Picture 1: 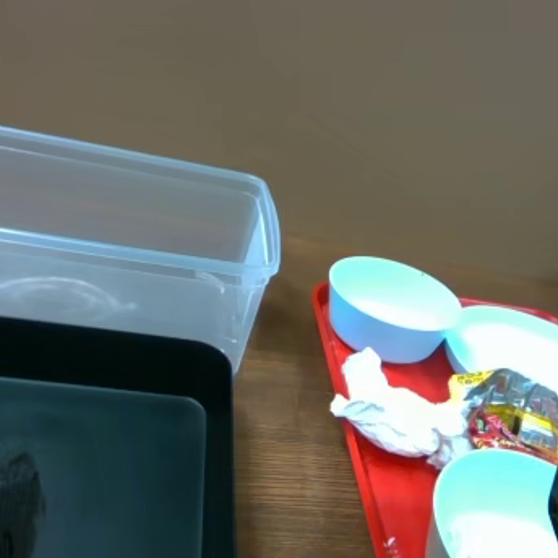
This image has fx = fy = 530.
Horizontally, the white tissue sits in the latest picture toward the right.
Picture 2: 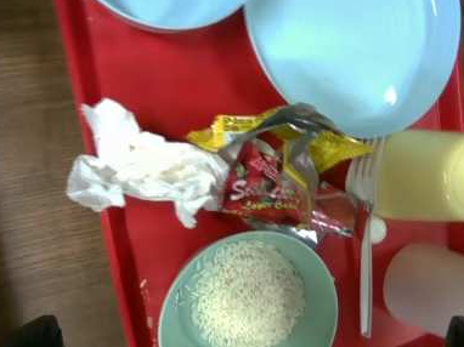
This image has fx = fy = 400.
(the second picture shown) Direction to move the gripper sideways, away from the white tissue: right.
